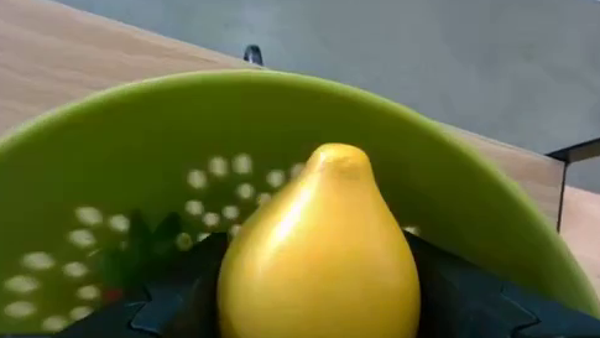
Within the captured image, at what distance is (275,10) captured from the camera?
1.273 m

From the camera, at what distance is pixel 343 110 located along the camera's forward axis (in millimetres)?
87

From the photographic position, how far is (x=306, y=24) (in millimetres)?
1282

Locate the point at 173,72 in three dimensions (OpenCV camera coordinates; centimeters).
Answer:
(-4.8, -3.6, 15.2)

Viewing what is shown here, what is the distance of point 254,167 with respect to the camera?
100 mm

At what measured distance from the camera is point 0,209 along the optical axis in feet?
0.244

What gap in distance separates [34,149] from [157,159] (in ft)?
0.080

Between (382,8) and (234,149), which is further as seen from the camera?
(382,8)

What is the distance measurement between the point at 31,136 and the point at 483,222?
95 millimetres

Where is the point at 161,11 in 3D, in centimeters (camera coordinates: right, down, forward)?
(-41.5, -46.9, 120.2)

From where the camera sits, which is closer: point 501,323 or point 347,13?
point 501,323

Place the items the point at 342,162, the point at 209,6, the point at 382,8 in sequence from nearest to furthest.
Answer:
the point at 342,162, the point at 209,6, the point at 382,8

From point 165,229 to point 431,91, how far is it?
131.3cm

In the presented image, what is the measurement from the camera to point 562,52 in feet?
4.739

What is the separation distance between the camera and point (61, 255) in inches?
3.58

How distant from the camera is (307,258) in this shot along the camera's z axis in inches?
3.02

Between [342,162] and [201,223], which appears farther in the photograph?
[201,223]

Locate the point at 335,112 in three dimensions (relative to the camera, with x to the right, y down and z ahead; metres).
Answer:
(0.007, -0.012, 0.087)

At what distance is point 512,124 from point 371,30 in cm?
54.7

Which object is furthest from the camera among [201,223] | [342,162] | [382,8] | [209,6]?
[382,8]

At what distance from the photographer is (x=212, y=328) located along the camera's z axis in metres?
0.086

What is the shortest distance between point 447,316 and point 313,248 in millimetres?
28

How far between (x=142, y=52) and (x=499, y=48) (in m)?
1.484
